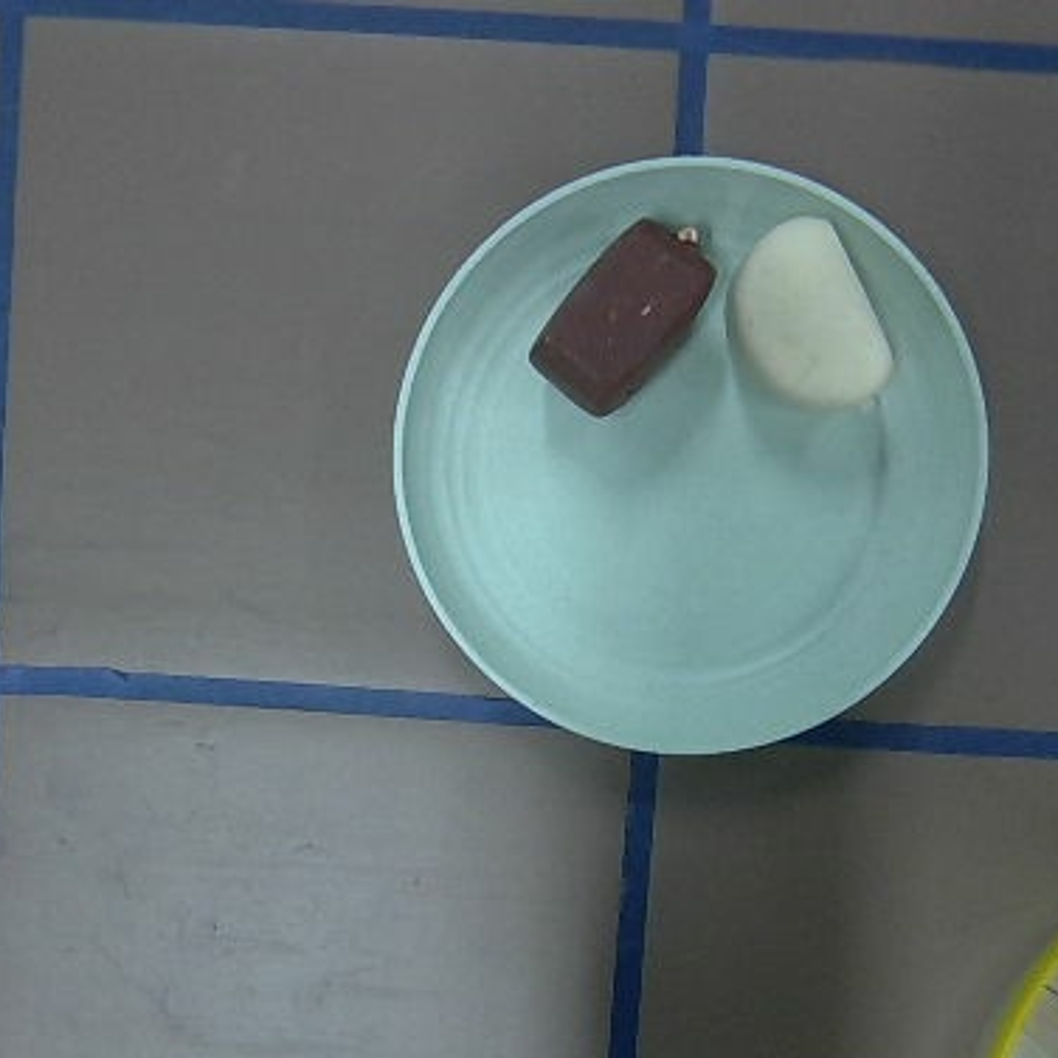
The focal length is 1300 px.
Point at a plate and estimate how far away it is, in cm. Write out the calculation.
Location: (693, 569)
Endpoints: (690, 158), (690, 752)
Size in the image = 752 − 158 = 594 px
Physical size ≈ 20.0 cm
Distance = focal length × physical size ÷ size in the image = 1300 × 20.0 ÷ 594 = 43.8 cm
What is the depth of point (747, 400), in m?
0.46
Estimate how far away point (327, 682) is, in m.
0.47
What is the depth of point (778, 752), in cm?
47.0
